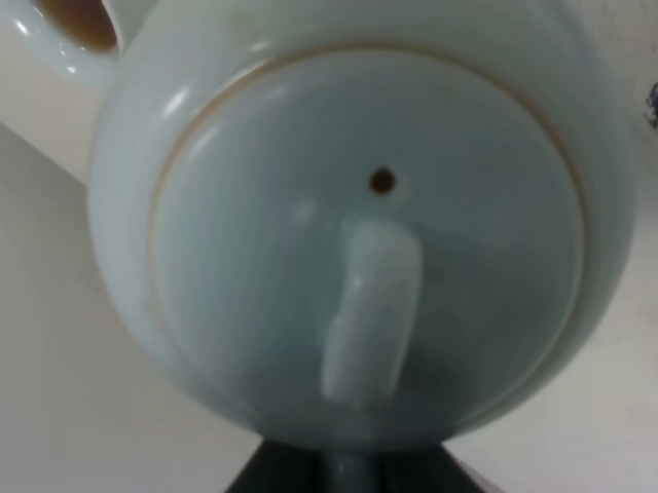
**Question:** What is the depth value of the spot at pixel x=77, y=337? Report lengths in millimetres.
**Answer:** 392 millimetres

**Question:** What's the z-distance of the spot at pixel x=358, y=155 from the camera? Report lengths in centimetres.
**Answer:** 7.6 centimetres

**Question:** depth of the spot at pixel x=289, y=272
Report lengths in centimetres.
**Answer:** 7.9 centimetres

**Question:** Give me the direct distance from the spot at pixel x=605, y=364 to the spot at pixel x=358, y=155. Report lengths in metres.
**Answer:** 0.214 metres

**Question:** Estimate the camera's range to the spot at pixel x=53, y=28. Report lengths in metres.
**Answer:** 0.206 metres

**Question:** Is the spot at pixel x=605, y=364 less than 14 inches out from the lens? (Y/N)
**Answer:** Y

